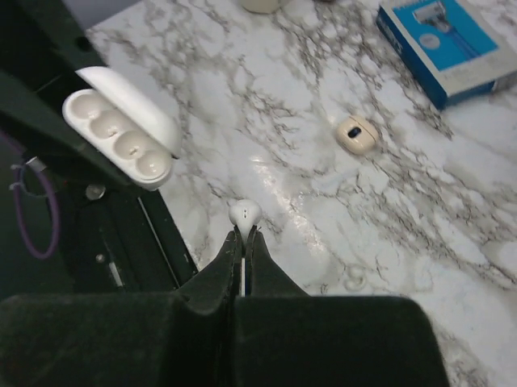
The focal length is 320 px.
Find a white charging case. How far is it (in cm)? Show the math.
Position in the image: (111, 114)
Endpoints: (83, 89), (171, 166)
Size in pixels = √((171 - 83)² + (166 - 89)²) = 117 px
True size ≈ 6.3 cm
Depth = focal length · true size / size in pixels = 320 · 6.3 / 117 = 17.2 cm
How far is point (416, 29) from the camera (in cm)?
45.7
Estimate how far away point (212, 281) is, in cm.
8.6
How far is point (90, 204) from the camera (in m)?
0.457
